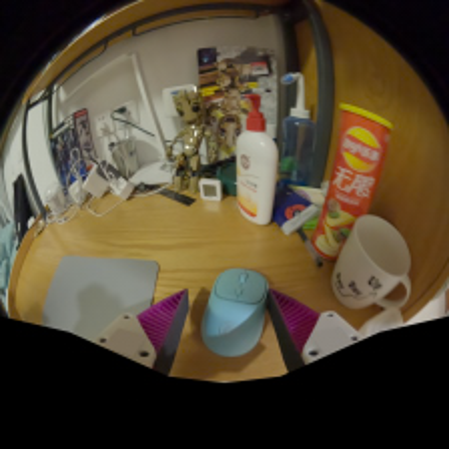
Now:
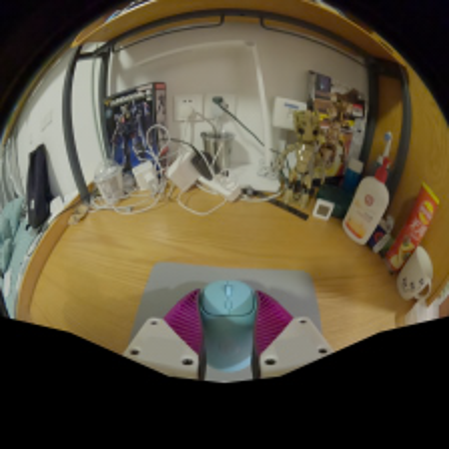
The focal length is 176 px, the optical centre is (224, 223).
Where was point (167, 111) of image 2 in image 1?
[91, 131]
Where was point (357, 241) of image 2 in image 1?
[253, 221]
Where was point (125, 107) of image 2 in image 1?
[60, 137]
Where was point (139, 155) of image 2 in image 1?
[74, 173]
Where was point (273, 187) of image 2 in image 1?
[168, 177]
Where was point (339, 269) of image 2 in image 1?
[204, 258]
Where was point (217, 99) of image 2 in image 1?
[119, 110]
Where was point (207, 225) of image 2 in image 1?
[99, 224]
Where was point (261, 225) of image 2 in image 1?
[138, 217]
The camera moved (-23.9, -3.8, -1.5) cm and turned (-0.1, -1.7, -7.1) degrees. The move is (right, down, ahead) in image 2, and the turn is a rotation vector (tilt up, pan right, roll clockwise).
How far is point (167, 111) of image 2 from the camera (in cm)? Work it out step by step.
Match in image 1: (91, 131)
Lens distortion: too large to triangulate
Depth ~ 42.9 cm
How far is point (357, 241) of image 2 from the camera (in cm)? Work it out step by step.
Match in image 1: (253, 221)
Lens distortion: too large to triangulate
Depth ~ 30.7 cm
